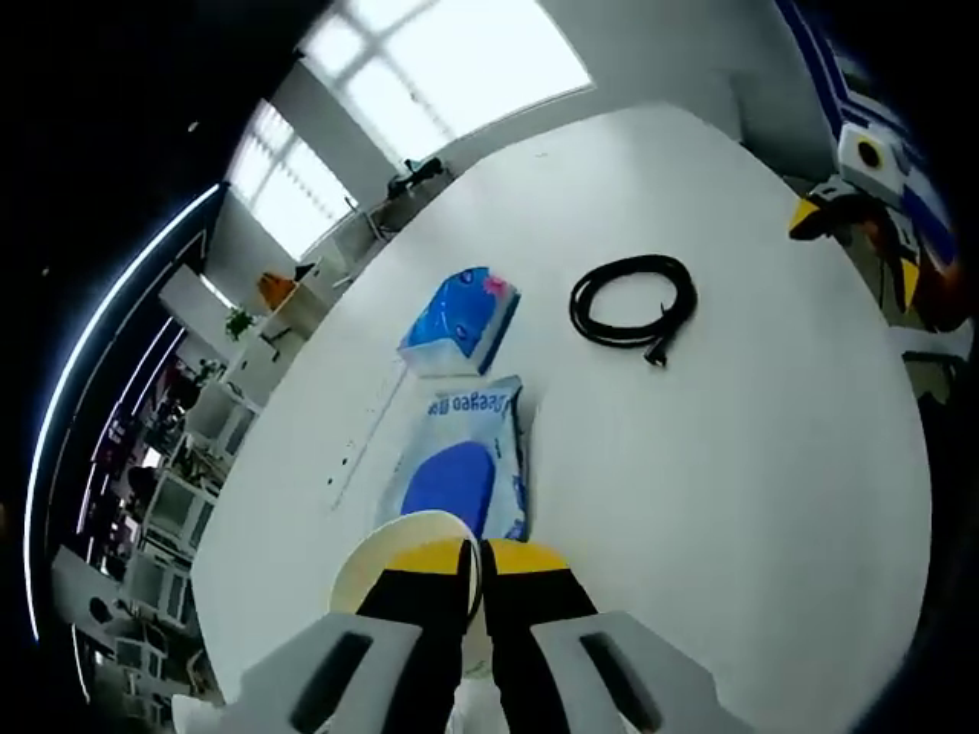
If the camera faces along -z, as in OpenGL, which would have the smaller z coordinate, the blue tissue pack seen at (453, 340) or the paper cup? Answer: the blue tissue pack
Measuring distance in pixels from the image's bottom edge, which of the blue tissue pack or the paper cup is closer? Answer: the paper cup
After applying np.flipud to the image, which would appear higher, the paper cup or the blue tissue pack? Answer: the paper cup
